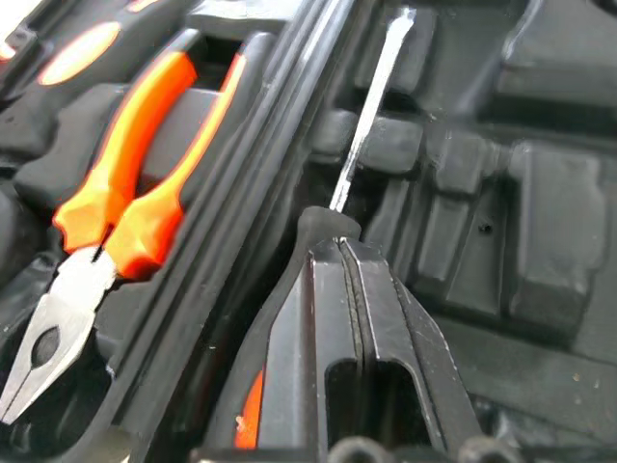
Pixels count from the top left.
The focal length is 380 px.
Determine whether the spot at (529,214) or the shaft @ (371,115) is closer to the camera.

the spot at (529,214)

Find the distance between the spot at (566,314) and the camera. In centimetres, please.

8.6 centimetres

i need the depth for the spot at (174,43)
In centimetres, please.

15.0 centimetres

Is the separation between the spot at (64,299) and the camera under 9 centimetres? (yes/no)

no

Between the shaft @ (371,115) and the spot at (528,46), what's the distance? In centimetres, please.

5.2 centimetres

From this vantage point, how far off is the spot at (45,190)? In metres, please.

0.128 metres

